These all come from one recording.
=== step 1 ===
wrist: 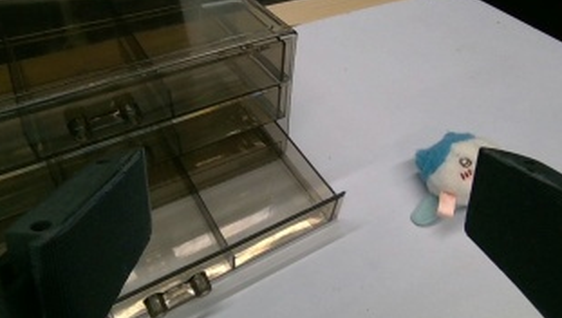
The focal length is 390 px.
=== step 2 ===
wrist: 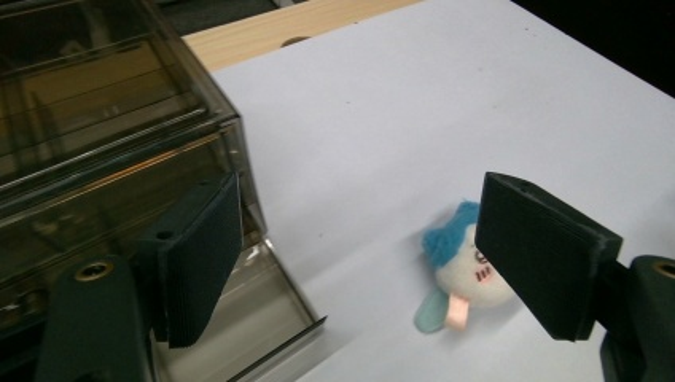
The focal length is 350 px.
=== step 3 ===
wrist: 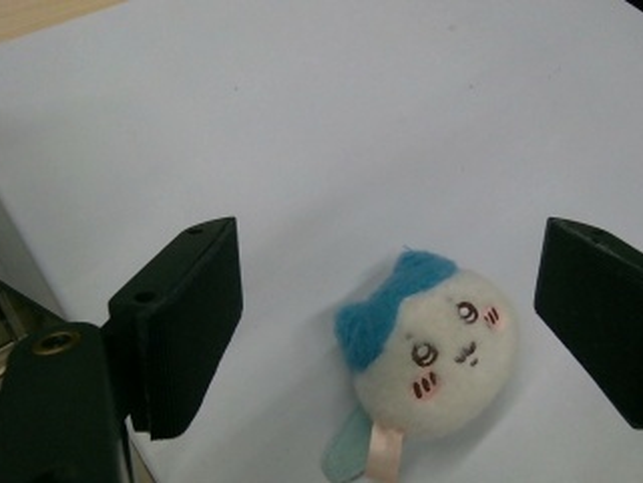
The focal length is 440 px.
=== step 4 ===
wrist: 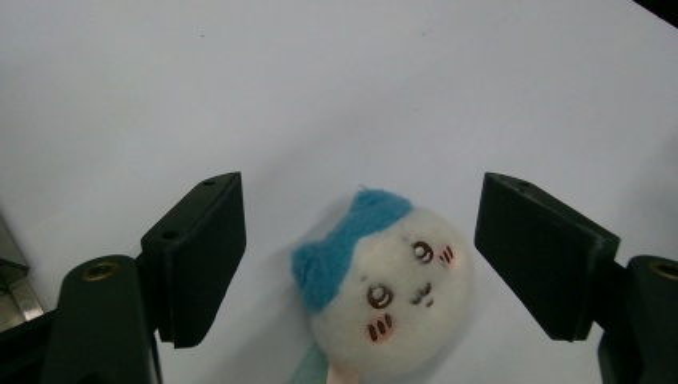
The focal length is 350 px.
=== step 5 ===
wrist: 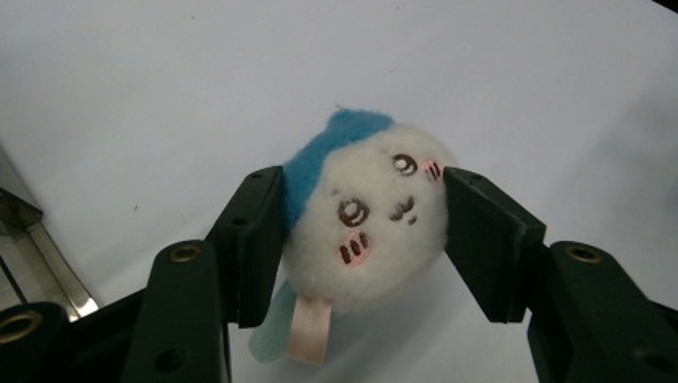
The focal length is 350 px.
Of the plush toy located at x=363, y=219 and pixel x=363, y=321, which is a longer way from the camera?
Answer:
pixel x=363, y=321
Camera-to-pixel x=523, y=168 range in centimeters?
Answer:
17.7
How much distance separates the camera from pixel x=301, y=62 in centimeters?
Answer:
19.8
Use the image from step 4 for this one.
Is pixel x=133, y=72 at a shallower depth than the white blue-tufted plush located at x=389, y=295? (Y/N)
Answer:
N.
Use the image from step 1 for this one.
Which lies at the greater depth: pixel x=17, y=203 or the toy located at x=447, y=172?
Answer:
toy located at x=447, y=172
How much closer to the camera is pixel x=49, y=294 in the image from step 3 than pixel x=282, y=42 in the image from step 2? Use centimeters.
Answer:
19.5
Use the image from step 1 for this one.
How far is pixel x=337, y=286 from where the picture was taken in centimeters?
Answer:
23.4
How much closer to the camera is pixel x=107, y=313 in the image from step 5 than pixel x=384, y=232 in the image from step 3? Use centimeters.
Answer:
13.0
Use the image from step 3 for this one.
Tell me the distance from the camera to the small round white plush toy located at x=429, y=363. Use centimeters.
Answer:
13.4
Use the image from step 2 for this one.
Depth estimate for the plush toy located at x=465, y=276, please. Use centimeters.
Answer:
18.6
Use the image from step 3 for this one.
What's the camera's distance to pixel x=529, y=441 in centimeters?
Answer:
15.3
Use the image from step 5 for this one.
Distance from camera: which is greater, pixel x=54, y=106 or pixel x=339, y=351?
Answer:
pixel x=54, y=106
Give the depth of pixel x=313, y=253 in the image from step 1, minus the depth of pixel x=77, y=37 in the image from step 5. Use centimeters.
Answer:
5.7
